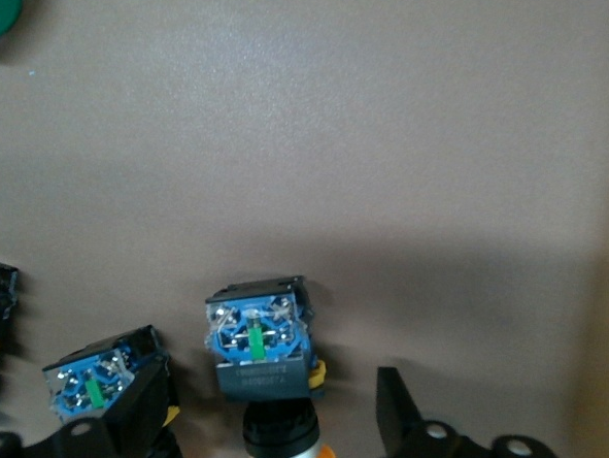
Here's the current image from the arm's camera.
(1) Report the depth value at the point at [396, 414]. Tell me briefly.
Solution: Maybe 0.119 meters.
(2) Report the depth value at the yellow button at [269, 381]. Tell me briefly.
Solution: Maybe 0.141 meters.
(3) Report the depth value at the point at [328, 349]. Tell me briefly.
Solution: Maybe 0.167 meters.
(4) Report the depth value at the point at [441, 105]. Tell me briefly.
Solution: Maybe 0.151 meters.
